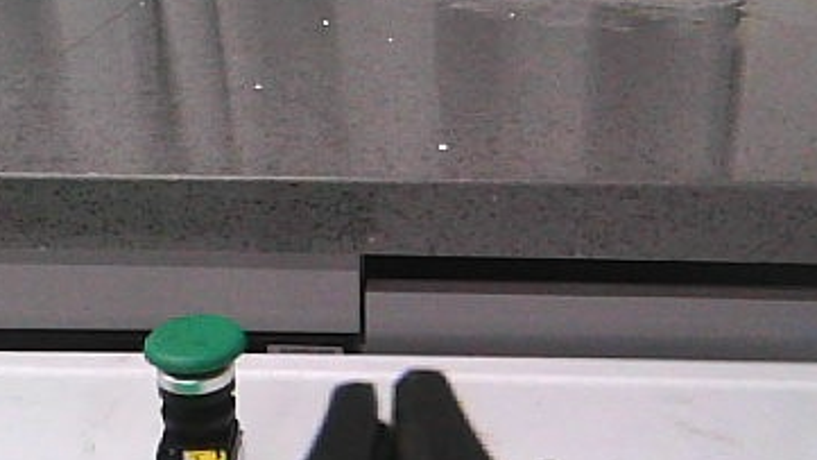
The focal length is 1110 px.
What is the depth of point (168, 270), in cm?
56.9
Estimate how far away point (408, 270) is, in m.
0.574
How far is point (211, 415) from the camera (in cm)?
42.5
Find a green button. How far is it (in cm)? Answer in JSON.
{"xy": [191, 343], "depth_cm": 42.9}
